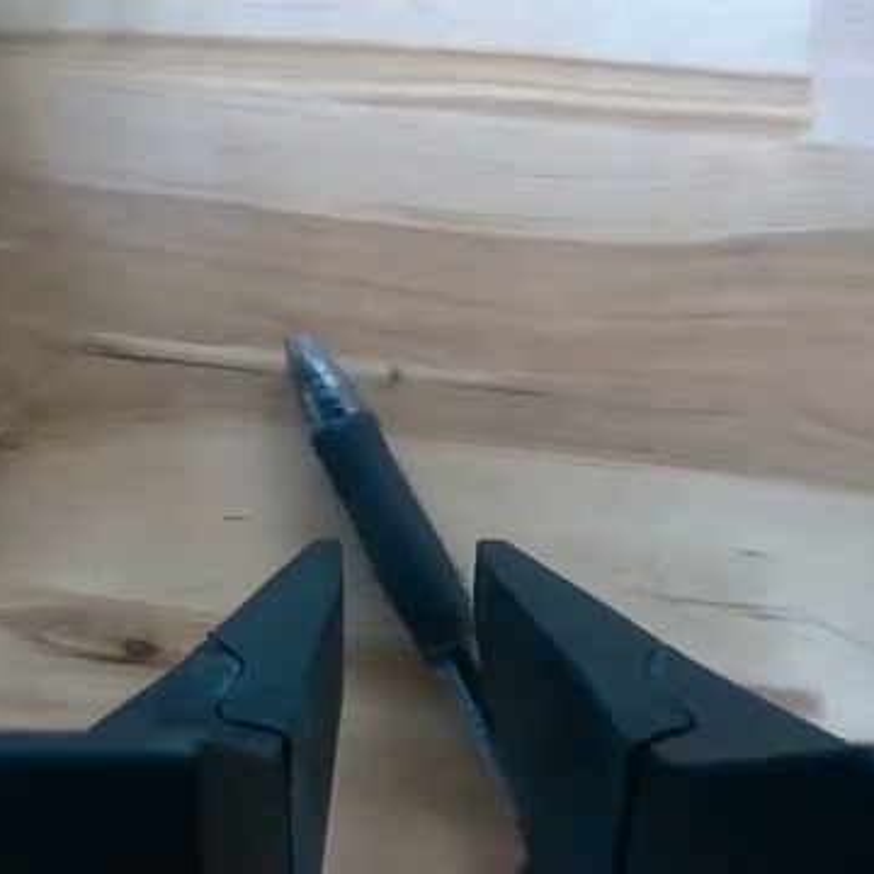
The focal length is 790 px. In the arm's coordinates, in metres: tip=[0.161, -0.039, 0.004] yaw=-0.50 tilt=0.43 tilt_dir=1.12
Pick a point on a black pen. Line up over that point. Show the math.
Black pen: pixel (384, 496)
Spot straight below the gripper: (415, 577)
Offset right in the picture: about -0.004 m
Offset up in the picture: about 0.012 m
Picture right, in the arm's axes = (cos(yaw), sin(yaw)) = (cos(-0.50), sin(-0.50)) = (0.878, -0.479)
Picture up, in the arm's axes = (-sin(yaw), cos(yaw)) = (0.479, 0.878)
Move = offset right * picture right + offset up * picture up = -0.004 * (0.878, -0.479) + 0.012 * (0.479, 0.878) = (0.002, 0.012) m
Target = tip + move = (0.161, -0.039) + (0.002, 0.012) = (0.163, -0.027) m
Length of the move = sqrt(0.002^2 + 0.012^2) = 0.012 m
Lined up already (within 0.02 m)? 0.012 < 0.02, so yes
